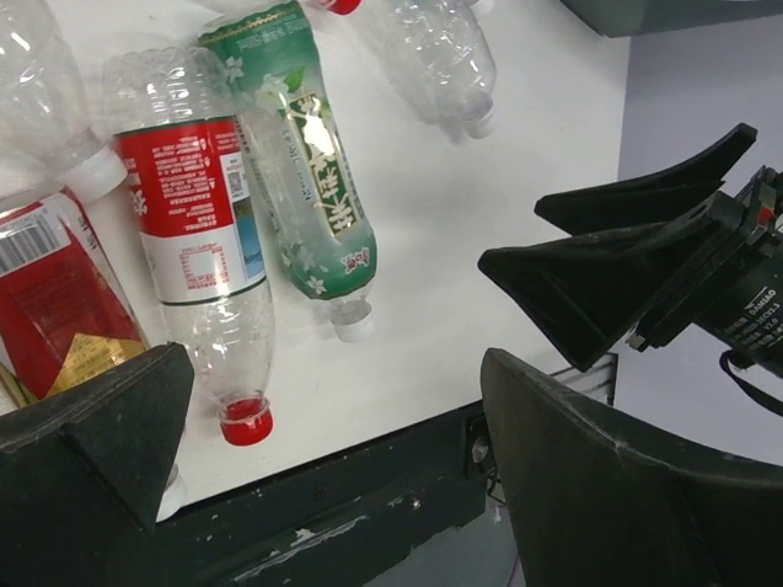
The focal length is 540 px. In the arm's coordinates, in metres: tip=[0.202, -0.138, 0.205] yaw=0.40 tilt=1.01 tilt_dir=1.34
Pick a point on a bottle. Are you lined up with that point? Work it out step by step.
Bottle: at (167, 95)
Going straight down, the gripper lands at: (131, 300)
Offset right in the image ≈ 0.019 m
Offset up in the image ≈ 0.097 m
Image right, in the arm's axes = (cos(yaw), sin(yaw)) = (cos(0.40), sin(0.40)) = (0.921, 0.389)
Image up, in the arm's axes = (-sin(yaw), cos(yaw)) = (-0.389, 0.921)
Move = offset right · image right + offset up · image up = 0.019 · (0.921, 0.389) + 0.097 · (-0.389, 0.921) = (-0.020, 0.097) m
New position = tip + move = (0.202, -0.138) + (-0.020, 0.097) = (0.182, -0.041) m
Distance to move = √((-0.020)² + 0.097²) = 0.099 m
Lined up (within 0.02 m)? 0.099 ≥ 0.02, so no
